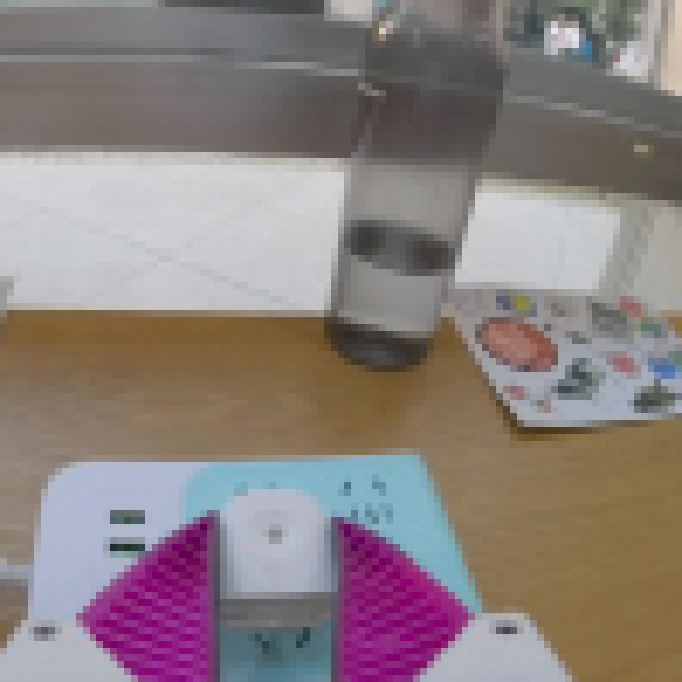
Pick the farther one: point x=554, y=354 or point x=210, y=568.
point x=554, y=354
What's the distance to point x=375, y=437 from the camera position (centimetres)? Spell it out.
thirty-one centimetres
how far behind point x=24, y=499, depth-wise, is point x=630, y=134 (centimetres)? Spell it out.
twenty centimetres
